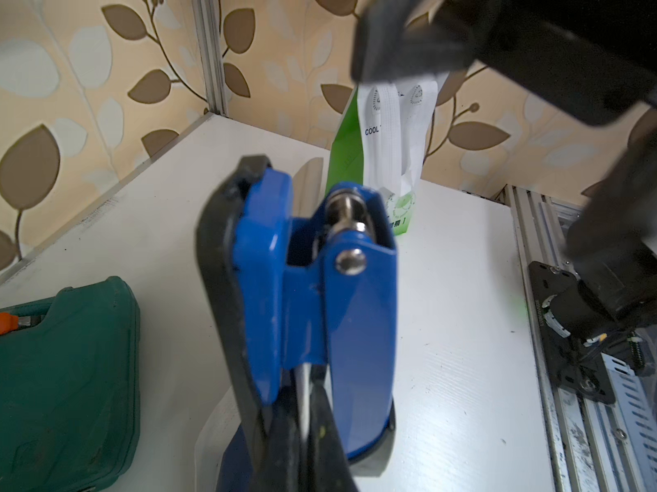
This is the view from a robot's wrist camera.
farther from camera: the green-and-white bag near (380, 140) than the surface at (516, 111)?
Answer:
No
